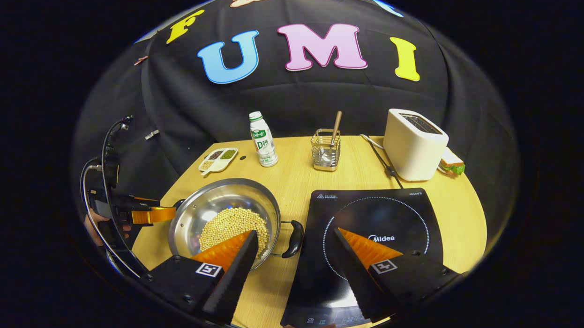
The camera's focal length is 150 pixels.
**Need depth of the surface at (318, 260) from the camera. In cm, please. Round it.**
19 centimetres

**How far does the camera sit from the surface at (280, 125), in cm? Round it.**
77 centimetres

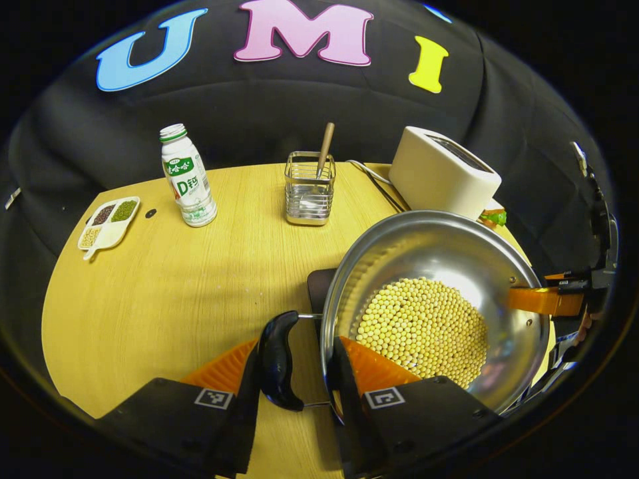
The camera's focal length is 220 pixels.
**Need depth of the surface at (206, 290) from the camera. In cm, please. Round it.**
26 centimetres

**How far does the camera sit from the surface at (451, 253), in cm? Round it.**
24 centimetres

